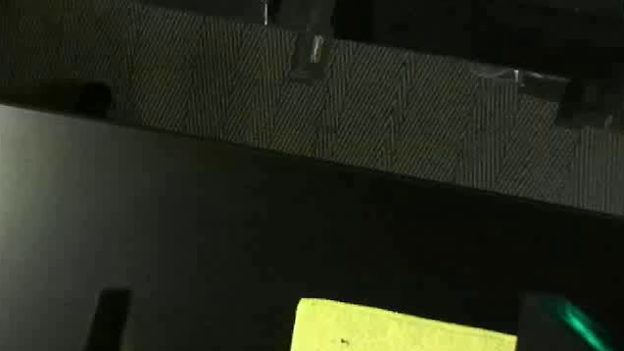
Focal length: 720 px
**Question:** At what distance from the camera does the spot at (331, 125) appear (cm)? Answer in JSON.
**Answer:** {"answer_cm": 140.2}

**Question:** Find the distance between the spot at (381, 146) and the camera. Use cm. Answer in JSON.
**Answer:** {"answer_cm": 140.9}

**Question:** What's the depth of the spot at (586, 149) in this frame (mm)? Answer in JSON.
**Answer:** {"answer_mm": 1406}

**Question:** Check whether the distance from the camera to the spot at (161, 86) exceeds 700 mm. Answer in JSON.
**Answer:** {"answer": true}

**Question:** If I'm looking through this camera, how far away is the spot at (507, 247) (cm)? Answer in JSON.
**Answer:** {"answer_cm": 64.9}

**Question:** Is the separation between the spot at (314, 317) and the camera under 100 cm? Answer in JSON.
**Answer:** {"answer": true}

